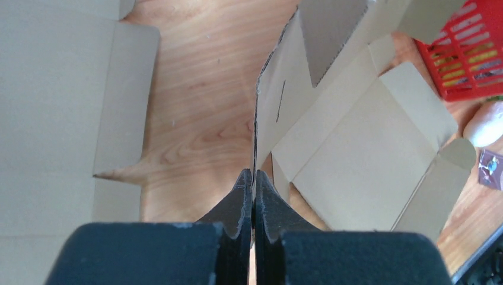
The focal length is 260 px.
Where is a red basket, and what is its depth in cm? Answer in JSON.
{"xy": [463, 56], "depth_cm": 41.6}
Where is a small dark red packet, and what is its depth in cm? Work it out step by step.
Position in the image: (491, 160)
Opposite edges: (490, 151), (490, 186)
Size in pixels = 186 - 151 = 35 px
Real size ≈ 7.2 cm
Depth = focal length * real size / size in pixels = 260 * 7.2 / 35 = 53.5 cm
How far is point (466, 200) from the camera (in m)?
0.475
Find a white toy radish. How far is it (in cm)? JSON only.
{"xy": [483, 133], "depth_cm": 46.5}
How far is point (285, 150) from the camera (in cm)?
34.6
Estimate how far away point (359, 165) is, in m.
0.390
